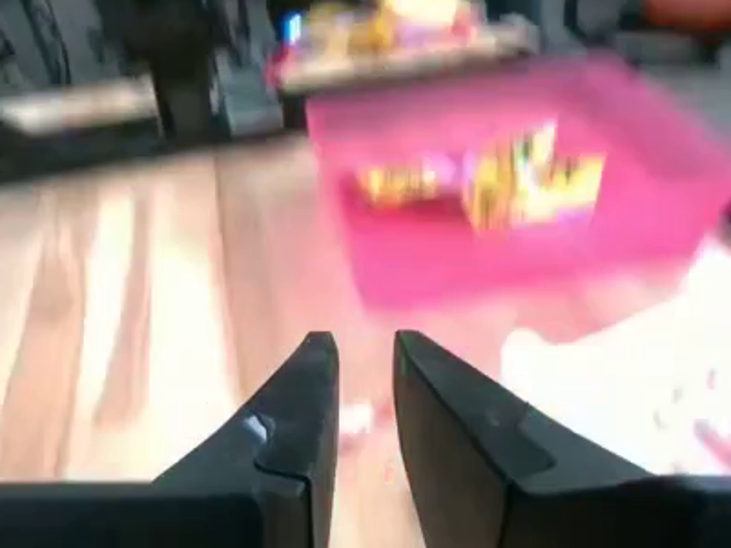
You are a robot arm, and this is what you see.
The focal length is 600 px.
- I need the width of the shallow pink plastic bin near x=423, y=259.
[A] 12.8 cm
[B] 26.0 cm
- B
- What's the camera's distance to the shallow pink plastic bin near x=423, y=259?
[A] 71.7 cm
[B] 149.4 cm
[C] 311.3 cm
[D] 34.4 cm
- D
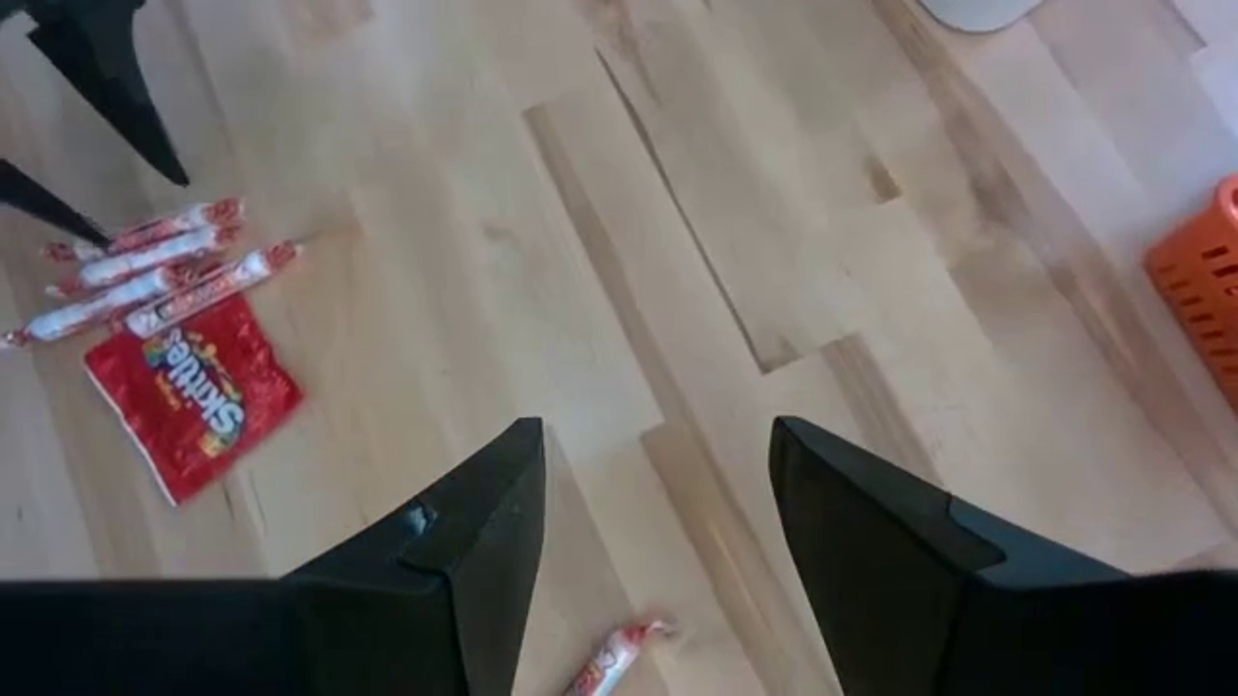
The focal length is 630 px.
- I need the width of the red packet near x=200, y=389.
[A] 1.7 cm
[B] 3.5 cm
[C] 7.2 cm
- C
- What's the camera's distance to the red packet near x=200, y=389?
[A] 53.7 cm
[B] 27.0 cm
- B
